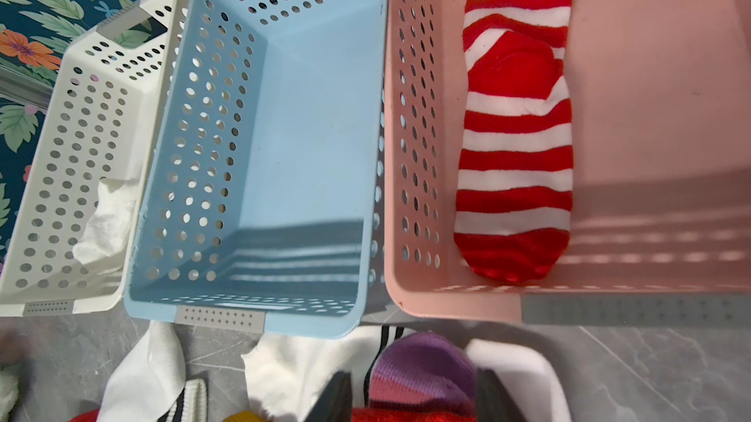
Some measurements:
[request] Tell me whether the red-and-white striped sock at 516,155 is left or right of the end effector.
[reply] My answer: right.
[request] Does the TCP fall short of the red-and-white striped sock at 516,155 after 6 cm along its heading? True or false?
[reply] true
